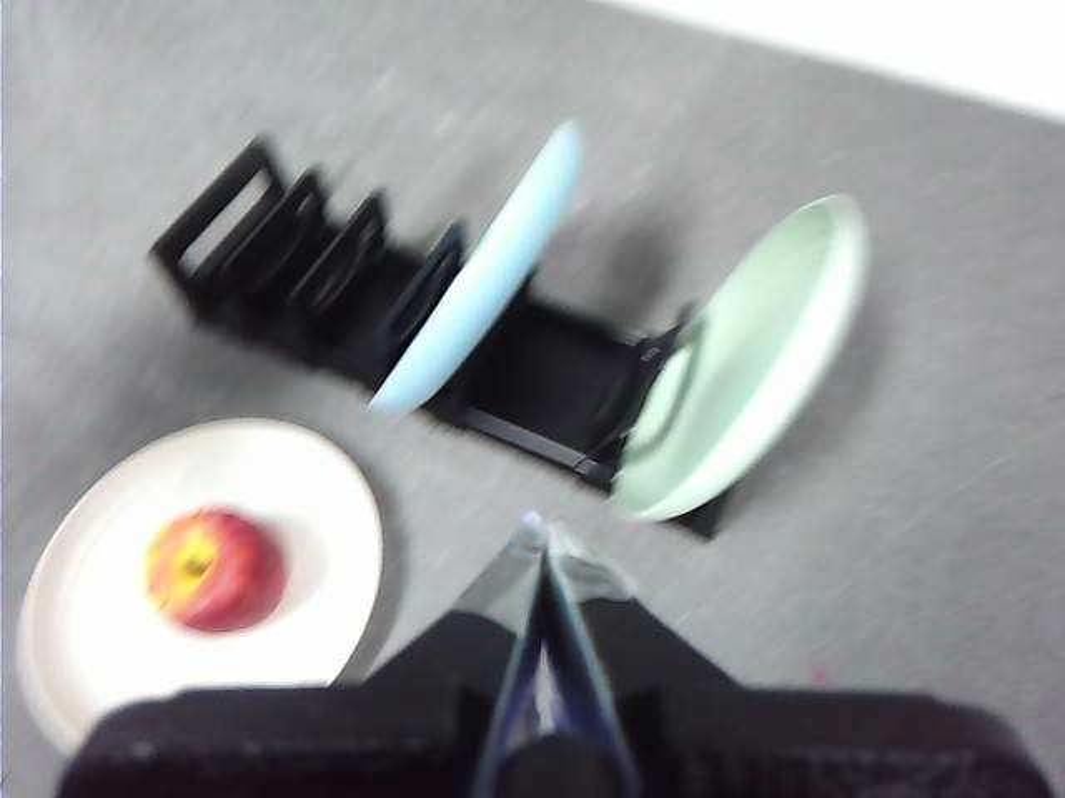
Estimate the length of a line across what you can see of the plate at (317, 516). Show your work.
True span ~ 21.6 cm
Edge pixels: (18, 619), (380, 523)
Span in pixels = sqrt((380 - 18)**2 + (619 - 523)**2) = 375 px
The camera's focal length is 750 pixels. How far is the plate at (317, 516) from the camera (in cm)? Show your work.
Distance = focal length * true span / span in pixels = 750 * 21.6 / 375 = 43.2 cm
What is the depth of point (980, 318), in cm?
55.2
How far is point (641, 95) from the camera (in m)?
0.691
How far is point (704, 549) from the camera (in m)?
0.469
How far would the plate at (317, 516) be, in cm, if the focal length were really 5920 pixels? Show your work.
Distance = focal length * true span / span in pixels = 5920 * 21.6 / 375 = 341.0 cm
